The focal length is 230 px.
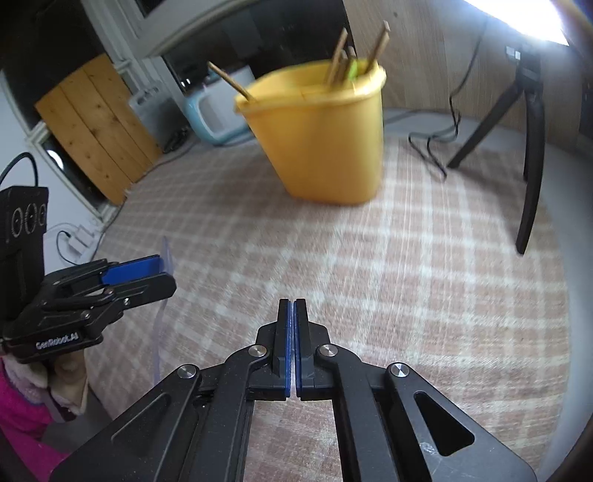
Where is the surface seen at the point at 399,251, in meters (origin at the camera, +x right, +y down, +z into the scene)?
(0.104, 0.005, 0.206)

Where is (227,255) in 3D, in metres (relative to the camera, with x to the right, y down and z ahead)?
(-0.080, 0.011, 0.271)

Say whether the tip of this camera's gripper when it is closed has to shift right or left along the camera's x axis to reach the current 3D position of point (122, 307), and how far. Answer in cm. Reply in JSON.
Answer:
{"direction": "left", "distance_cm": 11.0}

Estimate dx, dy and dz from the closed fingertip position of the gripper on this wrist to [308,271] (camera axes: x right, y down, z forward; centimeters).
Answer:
(1.4, -1.1, 9.6)

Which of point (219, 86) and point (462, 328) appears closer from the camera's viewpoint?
point (462, 328)

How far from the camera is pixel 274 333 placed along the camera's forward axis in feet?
0.307

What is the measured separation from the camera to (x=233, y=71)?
0.369 m

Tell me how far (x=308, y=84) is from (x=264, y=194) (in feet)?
0.529

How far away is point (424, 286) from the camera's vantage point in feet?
0.587

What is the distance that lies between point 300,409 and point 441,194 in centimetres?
26.9

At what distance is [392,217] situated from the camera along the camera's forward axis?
0.230 metres

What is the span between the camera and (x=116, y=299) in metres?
0.108

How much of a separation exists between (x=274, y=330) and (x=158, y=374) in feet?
0.707

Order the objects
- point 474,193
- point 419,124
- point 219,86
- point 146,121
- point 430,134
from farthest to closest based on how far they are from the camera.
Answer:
point 146,121 > point 219,86 > point 419,124 > point 430,134 > point 474,193

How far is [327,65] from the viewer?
0.200 m

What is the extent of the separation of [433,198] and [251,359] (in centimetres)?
25.3

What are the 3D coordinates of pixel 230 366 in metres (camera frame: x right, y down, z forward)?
(-0.021, 0.041, 0.068)

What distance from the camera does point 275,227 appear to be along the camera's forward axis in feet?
0.891

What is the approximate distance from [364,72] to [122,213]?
606 millimetres

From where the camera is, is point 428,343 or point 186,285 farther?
point 186,285

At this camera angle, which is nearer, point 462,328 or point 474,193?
point 462,328

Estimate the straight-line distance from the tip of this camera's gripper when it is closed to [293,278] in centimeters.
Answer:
9.7

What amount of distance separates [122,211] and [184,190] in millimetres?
253

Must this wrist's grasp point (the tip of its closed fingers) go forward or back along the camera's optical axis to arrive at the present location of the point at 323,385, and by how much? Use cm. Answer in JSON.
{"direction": "back", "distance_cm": 6.4}

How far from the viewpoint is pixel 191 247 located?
0.301 meters

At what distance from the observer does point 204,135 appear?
426 millimetres

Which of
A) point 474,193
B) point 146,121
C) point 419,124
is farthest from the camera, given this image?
point 146,121
